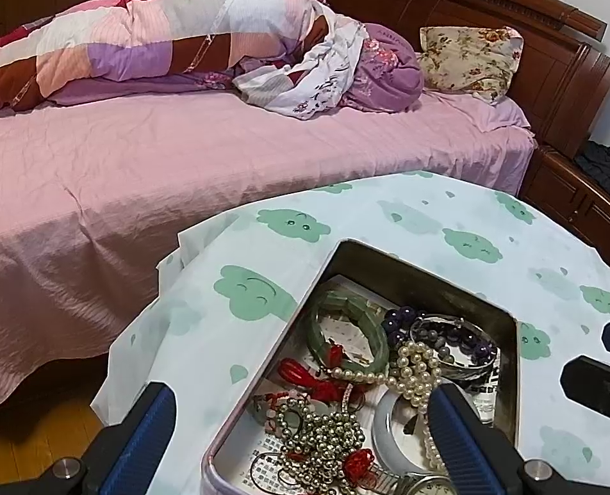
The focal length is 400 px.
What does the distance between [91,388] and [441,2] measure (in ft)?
7.010

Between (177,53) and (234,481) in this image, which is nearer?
(234,481)

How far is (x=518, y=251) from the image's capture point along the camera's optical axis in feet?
1.323

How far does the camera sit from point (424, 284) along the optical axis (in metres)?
0.284

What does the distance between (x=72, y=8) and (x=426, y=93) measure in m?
1.301

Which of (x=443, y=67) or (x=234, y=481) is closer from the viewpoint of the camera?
(x=234, y=481)

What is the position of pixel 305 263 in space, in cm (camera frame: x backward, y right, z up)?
(-32.0, 0.0, -1.3)

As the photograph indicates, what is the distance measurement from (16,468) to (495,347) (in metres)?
0.930

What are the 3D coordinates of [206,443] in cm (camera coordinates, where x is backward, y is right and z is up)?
(-19.2, -5.4, -10.6)

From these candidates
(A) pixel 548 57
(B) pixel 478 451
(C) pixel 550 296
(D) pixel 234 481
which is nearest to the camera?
(B) pixel 478 451

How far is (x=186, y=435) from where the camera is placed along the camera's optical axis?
19.4 cm

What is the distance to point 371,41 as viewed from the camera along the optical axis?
1.128 meters

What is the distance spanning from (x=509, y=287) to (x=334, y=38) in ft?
3.252

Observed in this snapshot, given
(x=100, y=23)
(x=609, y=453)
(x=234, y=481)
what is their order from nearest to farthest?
(x=234, y=481) → (x=609, y=453) → (x=100, y=23)

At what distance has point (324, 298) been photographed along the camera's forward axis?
0.279 metres

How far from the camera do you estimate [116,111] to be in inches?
33.85

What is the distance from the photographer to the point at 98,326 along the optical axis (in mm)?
658

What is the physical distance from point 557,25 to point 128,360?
6.183 ft

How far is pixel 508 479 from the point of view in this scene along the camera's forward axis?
6.4cm

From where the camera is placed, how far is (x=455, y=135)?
3.782 feet

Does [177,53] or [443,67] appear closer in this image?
[177,53]

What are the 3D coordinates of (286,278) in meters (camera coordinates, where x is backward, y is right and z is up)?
(-0.303, -0.014, -0.024)

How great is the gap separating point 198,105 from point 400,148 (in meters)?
0.522
